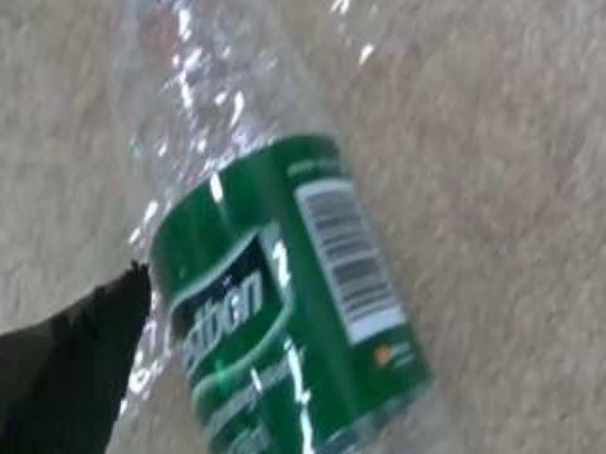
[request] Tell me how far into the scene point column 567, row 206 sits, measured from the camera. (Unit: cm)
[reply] 20.3 cm
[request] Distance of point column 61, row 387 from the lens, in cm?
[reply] 9.5 cm
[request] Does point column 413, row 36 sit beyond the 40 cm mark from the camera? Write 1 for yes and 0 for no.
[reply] 0
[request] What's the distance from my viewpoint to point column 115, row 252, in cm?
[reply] 21.6 cm
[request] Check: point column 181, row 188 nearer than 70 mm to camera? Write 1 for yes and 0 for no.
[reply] 0
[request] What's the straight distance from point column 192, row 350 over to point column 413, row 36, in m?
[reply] 0.118 m
